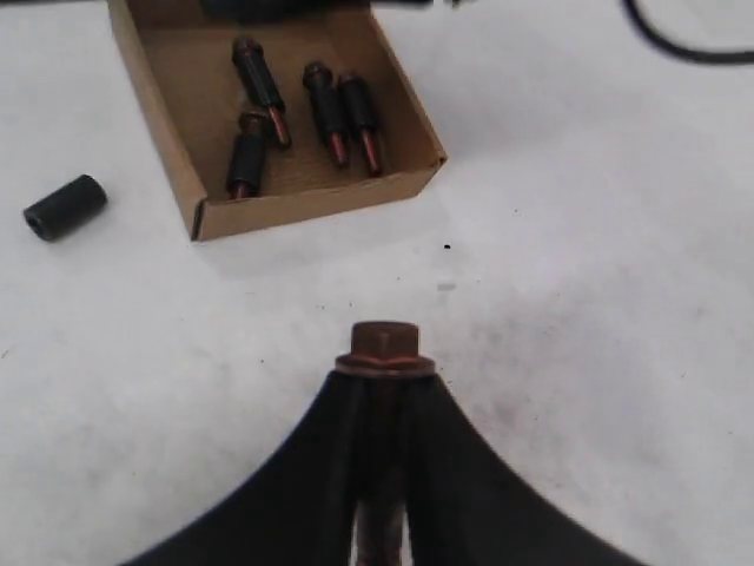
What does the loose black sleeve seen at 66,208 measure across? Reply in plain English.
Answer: The estimated width of the loose black sleeve seen at 66,208 is 2.1 cm.
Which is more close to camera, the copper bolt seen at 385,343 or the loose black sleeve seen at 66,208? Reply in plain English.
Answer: Between the copper bolt seen at 385,343 and the loose black sleeve seen at 66,208, the one more in the foreground is the copper bolt.
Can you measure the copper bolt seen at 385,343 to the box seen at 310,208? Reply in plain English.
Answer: The straight-line distance between the copper bolt seen at 385,343 and the box seen at 310,208 is 24.5 cm.
